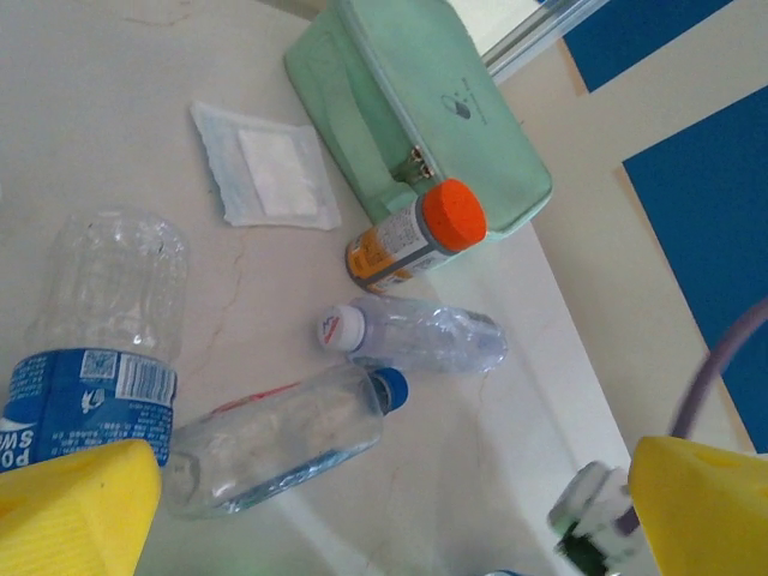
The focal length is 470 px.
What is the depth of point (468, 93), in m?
0.473
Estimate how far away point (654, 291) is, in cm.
64.6
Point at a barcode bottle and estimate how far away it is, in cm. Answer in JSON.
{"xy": [97, 381], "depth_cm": 18.5}
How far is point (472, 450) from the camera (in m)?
0.417
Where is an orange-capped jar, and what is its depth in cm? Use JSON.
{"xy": [444, 222], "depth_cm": 32.6}
